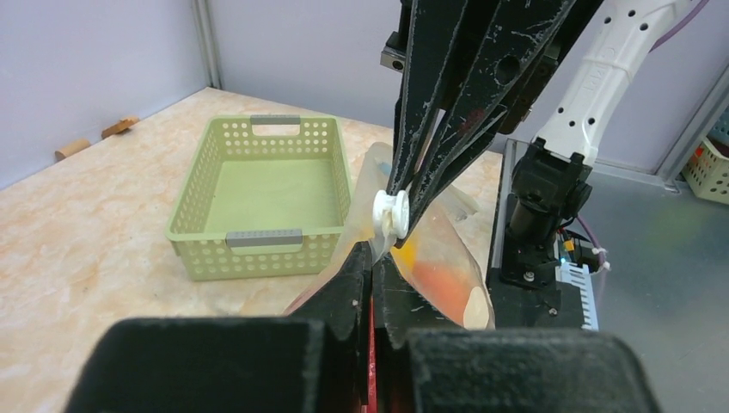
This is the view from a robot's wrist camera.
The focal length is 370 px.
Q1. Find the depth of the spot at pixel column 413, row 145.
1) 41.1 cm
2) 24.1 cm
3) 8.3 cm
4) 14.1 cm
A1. 4)

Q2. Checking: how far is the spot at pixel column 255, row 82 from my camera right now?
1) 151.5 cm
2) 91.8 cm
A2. 2)

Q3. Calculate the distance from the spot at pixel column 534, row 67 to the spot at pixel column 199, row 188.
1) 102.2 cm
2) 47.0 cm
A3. 2)

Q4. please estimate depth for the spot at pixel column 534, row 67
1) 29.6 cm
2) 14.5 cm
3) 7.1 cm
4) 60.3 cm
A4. 2)

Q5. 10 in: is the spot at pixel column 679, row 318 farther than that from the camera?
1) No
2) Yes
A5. 2)

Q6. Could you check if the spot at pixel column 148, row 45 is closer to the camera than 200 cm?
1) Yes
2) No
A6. 1)

